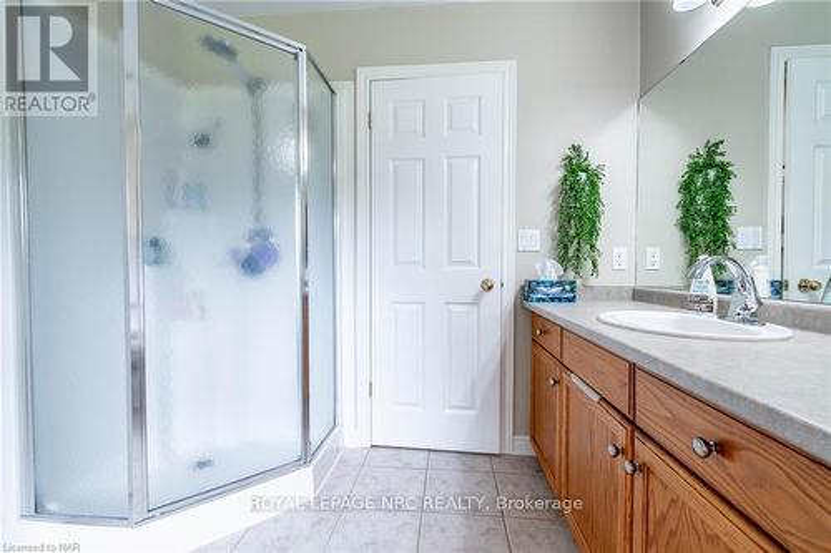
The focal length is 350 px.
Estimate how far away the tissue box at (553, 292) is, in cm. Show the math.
Edge pixels: (522, 291), (577, 291)
Real span ≈ 26.4 cm
Span in pixels = 577 − 522 = 55 px
Depth = focal length × real span ÷ span in pixels = 350 × 26.4 ÷ 55 = 168.0 cm
